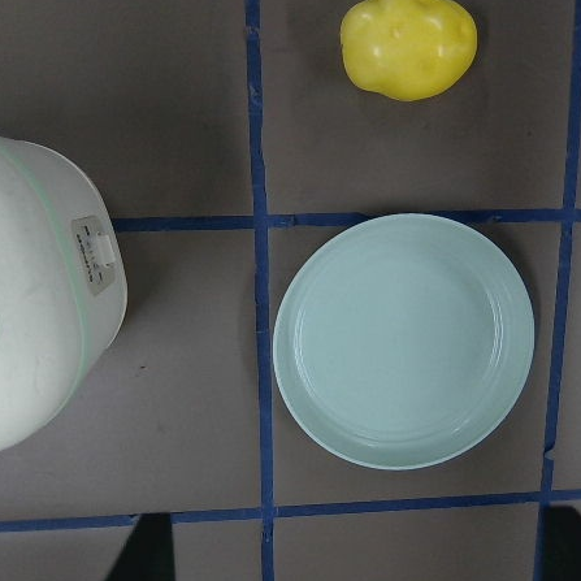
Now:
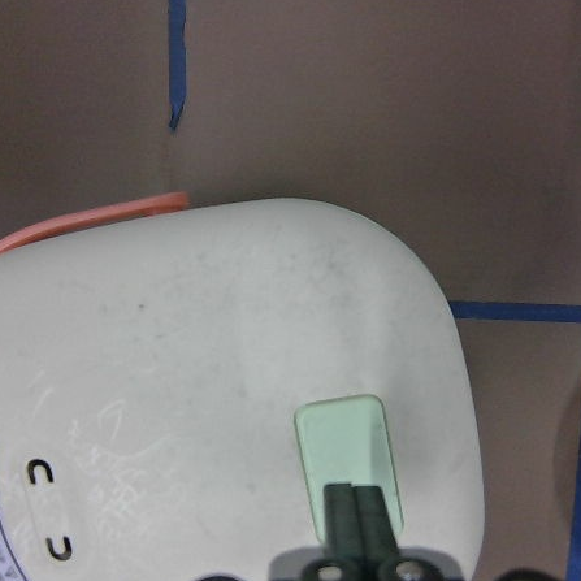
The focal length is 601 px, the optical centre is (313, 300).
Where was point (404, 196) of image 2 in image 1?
[97, 135]
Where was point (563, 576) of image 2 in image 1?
[257, 427]
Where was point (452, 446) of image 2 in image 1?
[26, 276]
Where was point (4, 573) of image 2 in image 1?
out of view
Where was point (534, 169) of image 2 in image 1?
[195, 111]
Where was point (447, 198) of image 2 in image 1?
[131, 135]
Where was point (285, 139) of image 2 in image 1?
out of view
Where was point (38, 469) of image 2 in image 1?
out of view
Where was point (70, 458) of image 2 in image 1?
out of view
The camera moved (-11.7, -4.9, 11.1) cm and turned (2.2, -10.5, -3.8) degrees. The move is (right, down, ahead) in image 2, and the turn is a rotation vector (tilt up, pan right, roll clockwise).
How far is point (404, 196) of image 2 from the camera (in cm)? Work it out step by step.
Same point in image 1: (97, 135)
Lens distortion: small
Corrected for the turn = (97, 135) rotated by (-2.2, 10.5, 3.8) degrees = (226, 157)
Shift in x = 226 - 404 = -178 px
Pixels from centre = 226 - 313 = -87 px
Depth = (focal length × move right - pixels from centre × move ahead) / shift = (601 × (-11.7) - (-87) × 11.1) / (-178) = (-7031.7 - (-965.7)) / (-178) = -6066 / (-178) = 34.1 cm
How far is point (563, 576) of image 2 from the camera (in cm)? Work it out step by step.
Same point in image 1: (257, 427)
Lens distortion: small
Corrected for the turn = (257, 427) rotated by (-2.2, 10.5, 3.8) degrees = (358, 451)
Shift in x = 358 - 563 = -205 px
Pixels from centre = 358 - 313 = 45 px
Depth = (focal length × move right - pixels from centre × move ahead) / shift = (601 × (-11.7) - 45 × 11.1) / (-205) = (-7031.7 - 499.5) / (-205) = -7531.2 / (-205) = 36.7 cm
